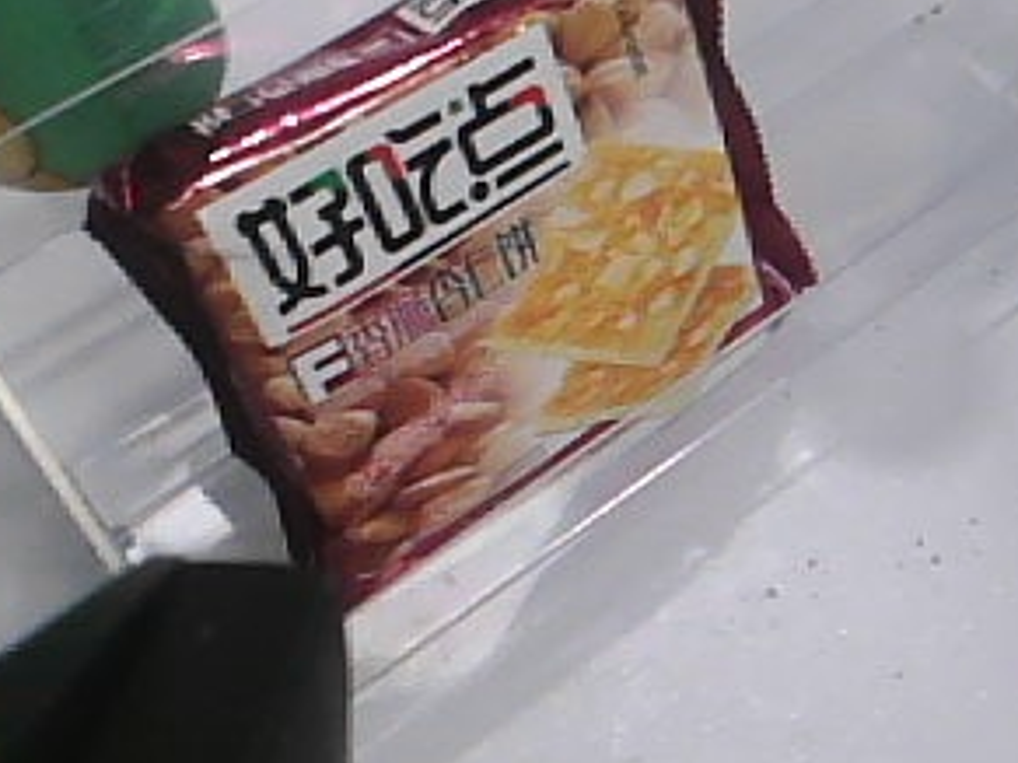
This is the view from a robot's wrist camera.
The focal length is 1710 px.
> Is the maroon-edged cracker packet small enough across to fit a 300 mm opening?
Yes.
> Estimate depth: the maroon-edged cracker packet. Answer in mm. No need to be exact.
364 mm.
